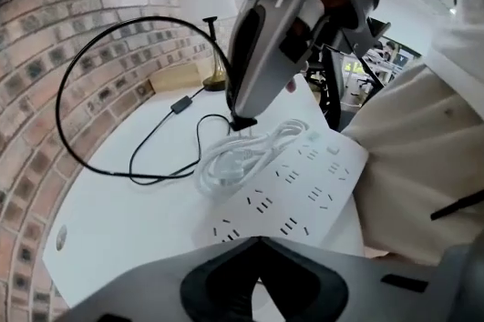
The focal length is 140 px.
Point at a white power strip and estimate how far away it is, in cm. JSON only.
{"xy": [297, 196], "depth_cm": 13.0}
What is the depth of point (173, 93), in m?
0.425
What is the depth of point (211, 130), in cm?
25.6
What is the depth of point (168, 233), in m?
0.141
